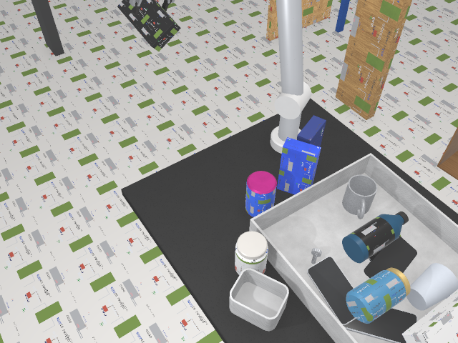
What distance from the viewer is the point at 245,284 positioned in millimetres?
1024

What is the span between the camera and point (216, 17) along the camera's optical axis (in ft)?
9.88

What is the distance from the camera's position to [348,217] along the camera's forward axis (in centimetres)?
115.1

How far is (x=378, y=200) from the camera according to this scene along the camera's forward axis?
1.19 meters

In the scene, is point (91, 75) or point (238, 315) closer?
point (238, 315)

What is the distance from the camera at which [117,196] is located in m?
1.98

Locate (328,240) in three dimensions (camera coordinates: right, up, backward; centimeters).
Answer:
(24.7, -17.1, -110.4)

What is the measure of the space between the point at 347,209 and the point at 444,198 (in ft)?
3.47

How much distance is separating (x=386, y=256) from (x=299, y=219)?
22.8 centimetres

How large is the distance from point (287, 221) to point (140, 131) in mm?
1319

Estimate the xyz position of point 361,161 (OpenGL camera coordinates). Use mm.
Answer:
(353, 28, -1190)

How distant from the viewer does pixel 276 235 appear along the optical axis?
3.652 ft

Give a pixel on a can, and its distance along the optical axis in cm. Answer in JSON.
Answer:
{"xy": [260, 192], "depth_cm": 106.9}

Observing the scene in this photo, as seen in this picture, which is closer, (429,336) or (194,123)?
(429,336)

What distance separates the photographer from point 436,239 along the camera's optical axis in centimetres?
110.8

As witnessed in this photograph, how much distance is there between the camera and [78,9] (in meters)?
3.07

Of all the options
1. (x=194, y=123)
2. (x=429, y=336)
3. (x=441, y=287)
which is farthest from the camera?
(x=194, y=123)

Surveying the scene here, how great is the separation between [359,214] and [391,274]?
225 mm

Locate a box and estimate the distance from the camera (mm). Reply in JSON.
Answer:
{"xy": [151, 22], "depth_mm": 1222}
